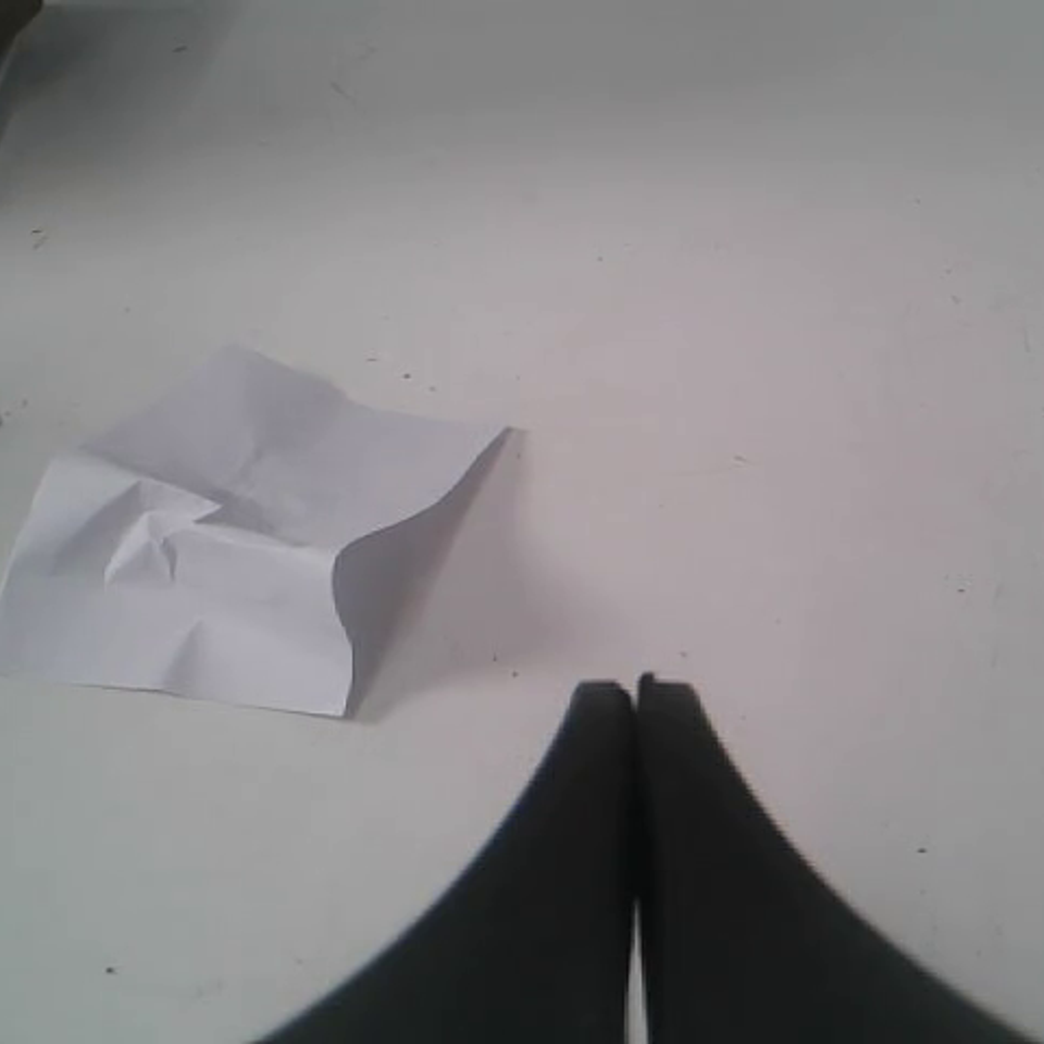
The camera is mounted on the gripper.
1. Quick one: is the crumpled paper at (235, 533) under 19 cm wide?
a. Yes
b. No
a
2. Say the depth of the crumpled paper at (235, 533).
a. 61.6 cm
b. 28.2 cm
b
